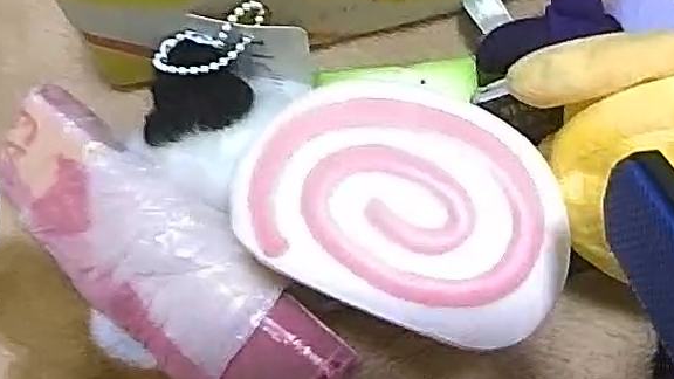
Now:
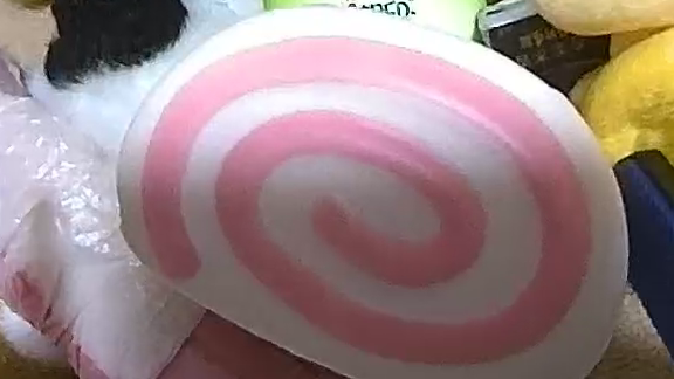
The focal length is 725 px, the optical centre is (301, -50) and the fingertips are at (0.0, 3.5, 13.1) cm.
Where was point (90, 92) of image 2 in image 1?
[182, 148]
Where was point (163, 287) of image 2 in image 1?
[246, 282]
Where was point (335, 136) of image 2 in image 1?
[382, 161]
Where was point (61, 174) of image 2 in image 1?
[163, 206]
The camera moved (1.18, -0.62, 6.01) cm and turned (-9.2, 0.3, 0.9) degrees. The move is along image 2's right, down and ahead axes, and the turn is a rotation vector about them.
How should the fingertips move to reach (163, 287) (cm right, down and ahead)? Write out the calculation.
Same point in image 1: (246, 282)
Lens distortion: significant, but it mostly cancels in the depth
Without the rotation = (246, 282) rotated by (9.2, -0.3, -0.9) degrees = (249, 151)
Disparity in y = 151 - 287 = -136 px
Pixels from centre = 151 - (-50) = 201 px
Depth = (focal length · move down - pixels from centre · move ahead) / disparity = (725 · (-0.62) - 201 · 6.01) / (-136) = (-449.5 - 1208.01) / (-136) = -1657.51 / (-136) = 12.2 cm
Right of the camera ≈ -2.6 cm
Down from the camera ≈ 6.2 cm
Offset = (right, down, depth) - fingertips = (-2.6, 6.2, 12.2) - (0.0, 3.5, 13.1) = (-2.6, 2.7, -0.9) cm
Would the fingertips close on that exact spot? no
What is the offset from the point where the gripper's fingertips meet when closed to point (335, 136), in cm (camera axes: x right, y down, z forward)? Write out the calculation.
Same point in image 1: (382, 161)
Lens distortion: small
Without the rotation = (382, 161) rotated by (9.2, -0.3, -0.9) degrees = (378, 38)
Disparity in y = 38 - 136 = -98 px
Pixels from centre = 38 - (-50) = 88 px
Depth = (focal length · move down - pixels from centre · move ahead) / disparity = (725 · (-0.62) - 88 · 6.01) / (-98) = (-449.5 - 528.88) / (-98) = -978.38 / (-98) = 10.0 cm
Right of the camera = (x - centre x) · depth / focal length = (335 - 301) · 10.0 / 725 = 0.5 cm
Down from the camera = (y - centre y) · depth / focal length = (136 - (-50)) · 10.0 / 725 = 2.6 cm
Offset = (right, down, depth) - fingertips = (0.5, 2.6, 10.0) - (0.0, 3.5, 13.1) = (0.5, -0.9, -3.1) cm
Would the fingertips close on that exact spot? maybe
